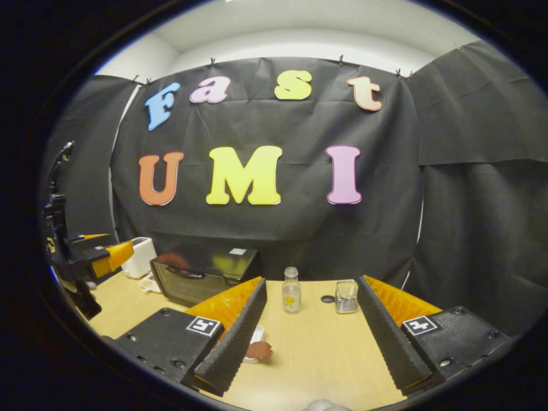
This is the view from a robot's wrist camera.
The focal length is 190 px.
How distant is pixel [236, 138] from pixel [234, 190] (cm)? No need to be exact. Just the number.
28
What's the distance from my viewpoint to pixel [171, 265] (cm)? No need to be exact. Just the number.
47
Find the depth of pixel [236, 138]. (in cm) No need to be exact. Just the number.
80
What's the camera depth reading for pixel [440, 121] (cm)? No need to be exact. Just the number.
49
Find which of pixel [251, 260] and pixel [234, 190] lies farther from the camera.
pixel [234, 190]
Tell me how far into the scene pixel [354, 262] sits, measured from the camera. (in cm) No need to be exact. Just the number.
77
